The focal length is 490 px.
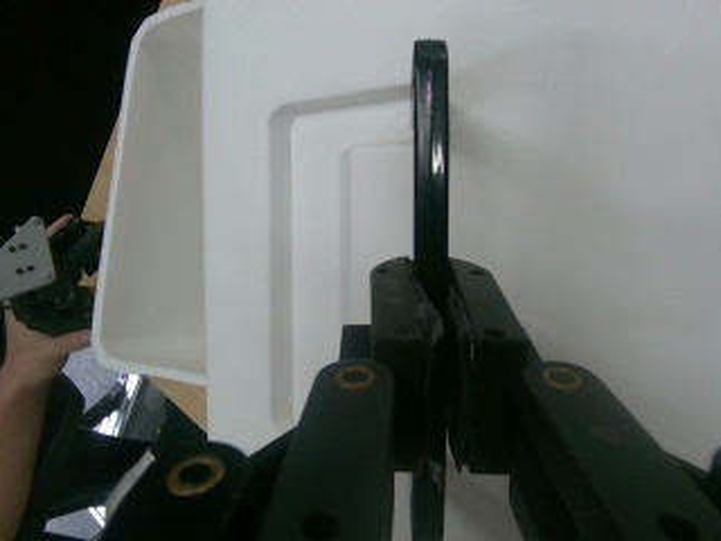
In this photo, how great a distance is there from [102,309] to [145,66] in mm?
172

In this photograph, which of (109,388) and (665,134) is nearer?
(665,134)

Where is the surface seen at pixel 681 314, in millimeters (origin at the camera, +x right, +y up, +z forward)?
(91, -12, 133)

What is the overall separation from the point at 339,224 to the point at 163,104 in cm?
25.6

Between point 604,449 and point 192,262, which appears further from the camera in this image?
point 192,262

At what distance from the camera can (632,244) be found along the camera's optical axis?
12.9 centimetres

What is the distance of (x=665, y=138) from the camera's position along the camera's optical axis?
0.443ft

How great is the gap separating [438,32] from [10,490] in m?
0.595

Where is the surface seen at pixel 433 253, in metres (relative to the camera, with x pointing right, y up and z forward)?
(0.014, 0.003, 0.094)

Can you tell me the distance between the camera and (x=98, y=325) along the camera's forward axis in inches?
12.95

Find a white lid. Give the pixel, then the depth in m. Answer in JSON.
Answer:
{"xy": [638, 170], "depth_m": 0.133}

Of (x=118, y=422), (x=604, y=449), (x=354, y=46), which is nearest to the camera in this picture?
(x=604, y=449)

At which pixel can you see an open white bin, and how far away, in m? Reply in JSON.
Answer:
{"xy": [149, 226], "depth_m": 0.364}

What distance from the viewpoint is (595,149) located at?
0.143m

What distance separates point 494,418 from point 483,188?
0.097 metres

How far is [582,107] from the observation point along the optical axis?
144mm

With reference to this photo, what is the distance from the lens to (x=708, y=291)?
13.2 centimetres

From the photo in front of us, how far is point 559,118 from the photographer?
0.147 metres

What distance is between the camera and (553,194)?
0.148m
